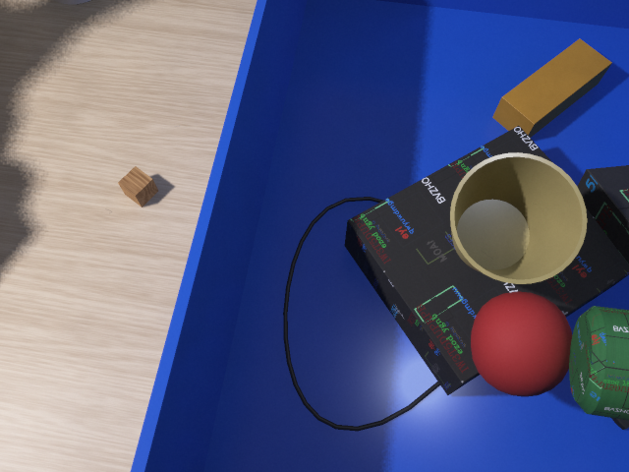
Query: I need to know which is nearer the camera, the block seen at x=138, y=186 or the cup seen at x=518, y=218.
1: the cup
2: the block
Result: 1
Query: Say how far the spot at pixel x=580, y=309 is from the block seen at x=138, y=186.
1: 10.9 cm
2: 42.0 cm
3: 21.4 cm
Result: 2
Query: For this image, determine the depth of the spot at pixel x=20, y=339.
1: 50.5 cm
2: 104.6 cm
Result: 1
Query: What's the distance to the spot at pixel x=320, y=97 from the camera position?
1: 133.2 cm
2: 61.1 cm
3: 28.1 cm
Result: 2
